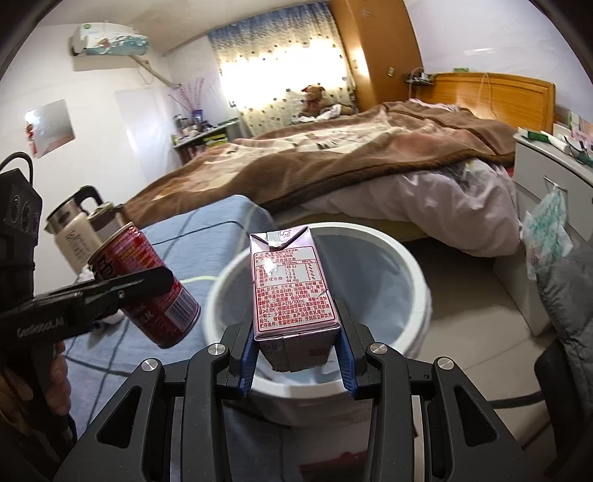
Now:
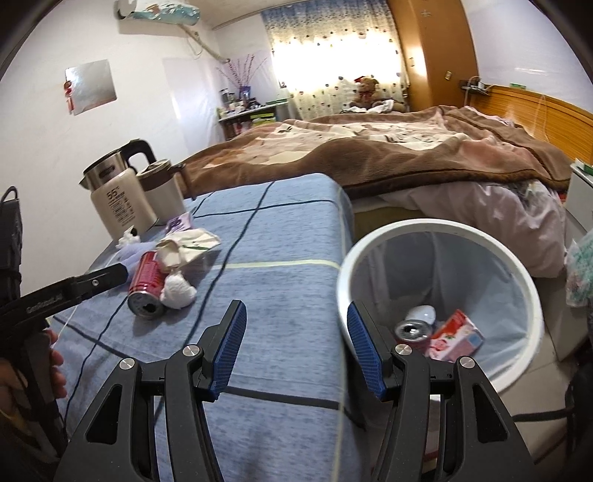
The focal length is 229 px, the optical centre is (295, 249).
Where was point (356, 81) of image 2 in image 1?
[303, 90]
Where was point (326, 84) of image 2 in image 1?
[274, 98]
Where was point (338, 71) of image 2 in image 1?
[285, 83]
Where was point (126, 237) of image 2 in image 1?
[85, 272]
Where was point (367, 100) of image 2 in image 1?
[315, 108]
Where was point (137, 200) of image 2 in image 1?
[91, 239]
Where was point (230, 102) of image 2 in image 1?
[184, 128]
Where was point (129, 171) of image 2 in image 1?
[82, 214]
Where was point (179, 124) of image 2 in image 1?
[135, 155]
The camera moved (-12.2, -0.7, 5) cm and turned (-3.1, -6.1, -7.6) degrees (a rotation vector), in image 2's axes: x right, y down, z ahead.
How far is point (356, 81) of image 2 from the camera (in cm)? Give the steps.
Same point in image 1: (303, 90)
Lens distortion: too large to triangulate
Depth ≈ 199.6 cm
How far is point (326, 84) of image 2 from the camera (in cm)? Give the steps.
Same point in image 1: (274, 98)
Lens distortion: too large to triangulate
Depth ≈ 211.0 cm
